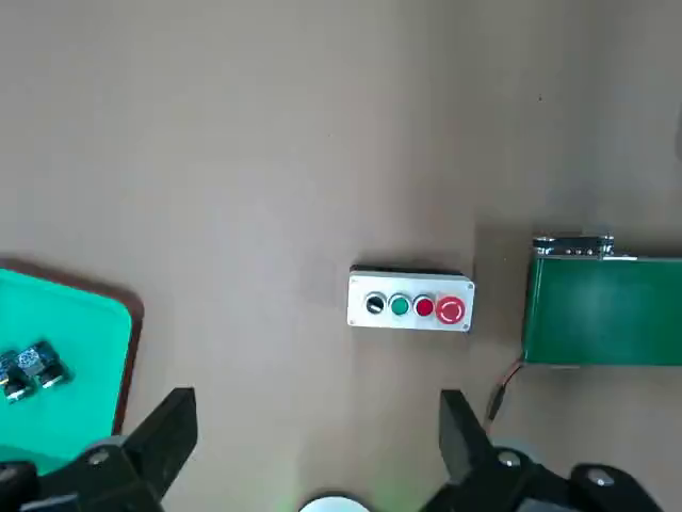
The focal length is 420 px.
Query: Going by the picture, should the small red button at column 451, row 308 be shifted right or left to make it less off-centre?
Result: left
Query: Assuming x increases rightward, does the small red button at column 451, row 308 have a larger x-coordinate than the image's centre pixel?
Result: yes
